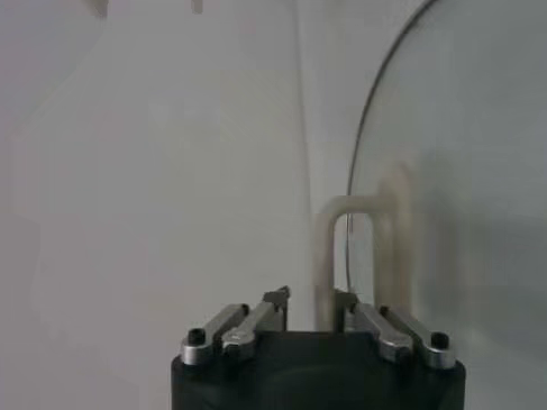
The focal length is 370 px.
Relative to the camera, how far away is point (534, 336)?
15.6cm

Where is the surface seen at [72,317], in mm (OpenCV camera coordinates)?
(-262, 147, 494)

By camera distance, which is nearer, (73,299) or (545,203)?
(545,203)

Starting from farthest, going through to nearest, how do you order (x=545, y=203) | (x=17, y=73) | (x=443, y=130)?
(x=17, y=73), (x=443, y=130), (x=545, y=203)

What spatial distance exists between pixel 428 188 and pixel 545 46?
10.2 cm

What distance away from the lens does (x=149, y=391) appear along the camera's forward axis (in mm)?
501

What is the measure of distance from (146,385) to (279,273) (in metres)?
0.231

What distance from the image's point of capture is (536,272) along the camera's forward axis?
0.152 meters

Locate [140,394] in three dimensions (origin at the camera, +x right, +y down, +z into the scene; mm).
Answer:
(-177, 254, 500)

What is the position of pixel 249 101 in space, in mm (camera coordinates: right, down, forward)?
(-31, -138, 496)

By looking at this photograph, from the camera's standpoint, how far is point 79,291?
49.3 cm

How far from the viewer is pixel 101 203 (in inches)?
19.35

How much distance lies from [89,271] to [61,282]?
3.8 cm

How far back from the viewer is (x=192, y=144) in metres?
0.494

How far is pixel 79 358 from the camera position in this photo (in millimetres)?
496

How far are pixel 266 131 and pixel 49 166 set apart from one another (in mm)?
282

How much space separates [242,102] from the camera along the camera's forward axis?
49.5cm

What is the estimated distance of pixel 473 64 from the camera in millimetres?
177

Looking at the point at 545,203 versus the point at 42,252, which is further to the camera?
the point at 42,252

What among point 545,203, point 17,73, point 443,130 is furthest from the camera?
point 17,73

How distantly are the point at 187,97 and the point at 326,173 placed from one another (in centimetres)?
21.3

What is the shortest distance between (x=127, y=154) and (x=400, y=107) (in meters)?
0.367

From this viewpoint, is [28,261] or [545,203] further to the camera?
[28,261]
